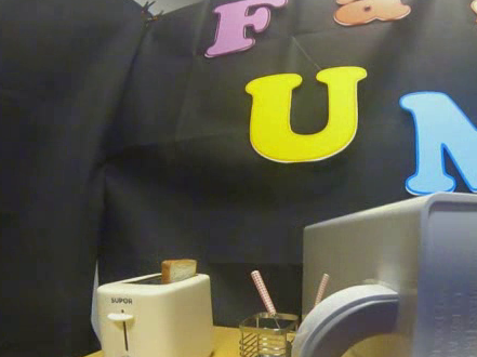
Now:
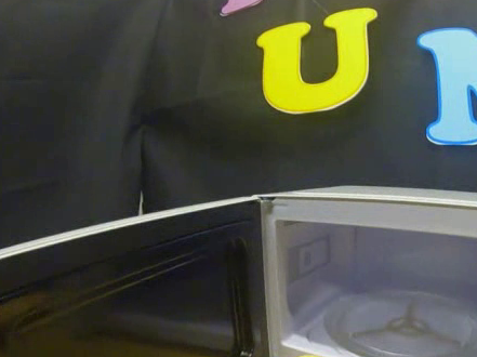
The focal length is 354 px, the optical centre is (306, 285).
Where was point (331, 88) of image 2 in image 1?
[320, 140]
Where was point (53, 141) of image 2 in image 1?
[24, 164]
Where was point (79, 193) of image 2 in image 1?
[43, 225]
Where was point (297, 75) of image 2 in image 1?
[287, 125]
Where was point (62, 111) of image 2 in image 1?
[36, 133]
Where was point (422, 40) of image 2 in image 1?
[404, 101]
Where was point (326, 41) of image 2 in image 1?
[317, 95]
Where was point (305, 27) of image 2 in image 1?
[297, 79]
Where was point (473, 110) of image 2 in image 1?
[445, 165]
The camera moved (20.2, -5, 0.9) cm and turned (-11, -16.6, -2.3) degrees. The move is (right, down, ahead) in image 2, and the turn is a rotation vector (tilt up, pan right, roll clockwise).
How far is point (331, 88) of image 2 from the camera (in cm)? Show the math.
Same point in image 1: (320, 140)
Lens distortion: too large to triangulate
Depth by eye: about 63.2 cm
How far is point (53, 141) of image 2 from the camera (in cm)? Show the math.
Same point in image 1: (24, 164)
Lens distortion: too large to triangulate
Depth by eye: about 71.1 cm
